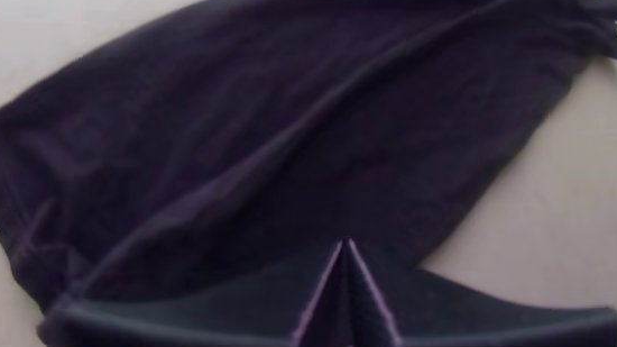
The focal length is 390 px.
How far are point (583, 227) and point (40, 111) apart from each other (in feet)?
1.479

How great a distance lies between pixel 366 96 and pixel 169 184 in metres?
0.147

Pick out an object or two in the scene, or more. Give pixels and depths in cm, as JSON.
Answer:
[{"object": "shirt", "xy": [313, 88], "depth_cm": 26.4}]

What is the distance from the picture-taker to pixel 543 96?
0.326m

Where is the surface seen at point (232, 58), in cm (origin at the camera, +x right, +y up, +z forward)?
(-5.3, 7.8, 25.6)

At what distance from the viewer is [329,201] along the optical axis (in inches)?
9.49

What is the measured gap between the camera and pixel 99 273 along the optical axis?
18.9cm

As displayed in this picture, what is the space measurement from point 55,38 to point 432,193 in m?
0.296

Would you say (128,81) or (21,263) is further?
(128,81)

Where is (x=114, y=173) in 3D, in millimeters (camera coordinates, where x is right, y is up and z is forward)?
(-117, -1, 213)

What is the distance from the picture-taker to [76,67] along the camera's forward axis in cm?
22.6

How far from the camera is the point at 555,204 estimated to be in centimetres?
29.1

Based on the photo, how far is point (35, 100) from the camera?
0.211 meters

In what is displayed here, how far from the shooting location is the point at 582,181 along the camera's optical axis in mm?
309

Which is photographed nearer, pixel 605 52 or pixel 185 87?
pixel 185 87

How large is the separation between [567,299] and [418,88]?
0.222 metres

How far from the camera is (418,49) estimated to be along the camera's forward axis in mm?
295
